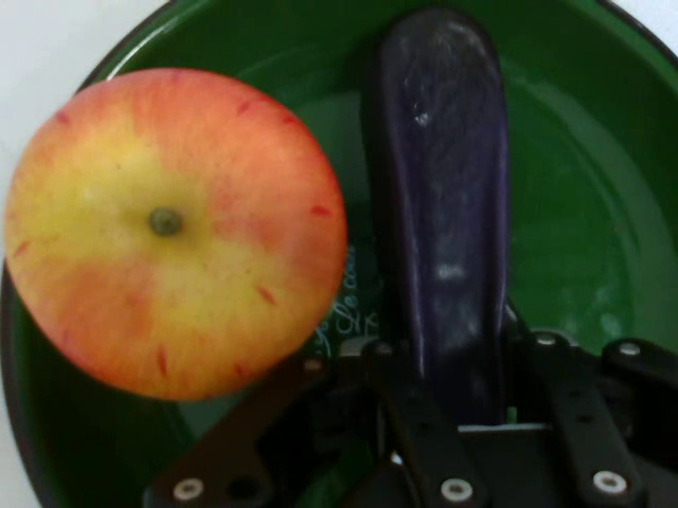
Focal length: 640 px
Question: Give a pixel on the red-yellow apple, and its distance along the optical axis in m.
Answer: column 175, row 234, 0.147 metres

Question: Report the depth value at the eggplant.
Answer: 0.173 metres.

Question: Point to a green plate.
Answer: column 593, row 212

